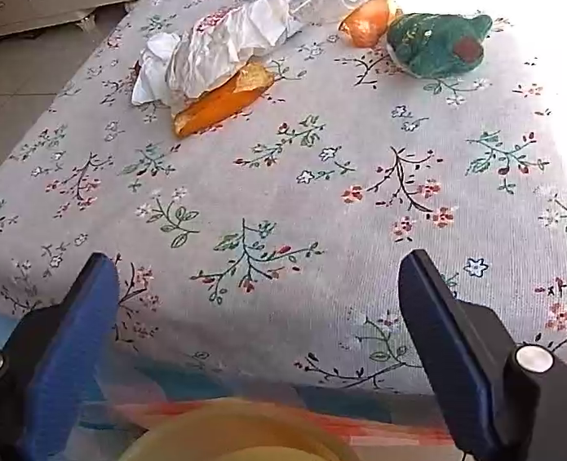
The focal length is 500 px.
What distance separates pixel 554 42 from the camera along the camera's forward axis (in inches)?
10.12

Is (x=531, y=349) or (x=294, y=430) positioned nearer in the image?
(x=531, y=349)

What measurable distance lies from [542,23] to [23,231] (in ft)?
1.171

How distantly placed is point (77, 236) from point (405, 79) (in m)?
0.210

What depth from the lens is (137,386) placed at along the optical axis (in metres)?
0.353

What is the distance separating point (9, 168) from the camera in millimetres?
338

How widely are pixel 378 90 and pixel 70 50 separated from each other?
5.524ft

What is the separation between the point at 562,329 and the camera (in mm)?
164

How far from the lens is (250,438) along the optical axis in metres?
0.404

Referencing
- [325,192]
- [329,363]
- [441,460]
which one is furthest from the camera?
[441,460]

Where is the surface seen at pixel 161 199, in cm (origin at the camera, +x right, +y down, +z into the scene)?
(-6.6, -1.6, 26.8)

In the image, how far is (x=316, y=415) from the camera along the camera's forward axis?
33.0 centimetres

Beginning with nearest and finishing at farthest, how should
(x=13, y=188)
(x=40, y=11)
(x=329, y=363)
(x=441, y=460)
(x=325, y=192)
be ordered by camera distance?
1. (x=329, y=363)
2. (x=325, y=192)
3. (x=13, y=188)
4. (x=441, y=460)
5. (x=40, y=11)

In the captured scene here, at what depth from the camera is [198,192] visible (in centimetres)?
26.5

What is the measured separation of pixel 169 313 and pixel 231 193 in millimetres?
71

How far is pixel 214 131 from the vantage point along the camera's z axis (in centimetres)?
29.9

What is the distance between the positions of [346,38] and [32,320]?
0.296m

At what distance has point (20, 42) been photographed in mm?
1918

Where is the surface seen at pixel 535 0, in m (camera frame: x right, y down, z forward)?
(0.180, -0.151, 0.291)

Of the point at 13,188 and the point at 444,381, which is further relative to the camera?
the point at 13,188

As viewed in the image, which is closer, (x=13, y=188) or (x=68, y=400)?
(x=68, y=400)

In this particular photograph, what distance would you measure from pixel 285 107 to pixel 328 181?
7.5 cm

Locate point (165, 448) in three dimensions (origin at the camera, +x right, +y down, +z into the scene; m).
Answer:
(-0.092, 0.182, 0.376)
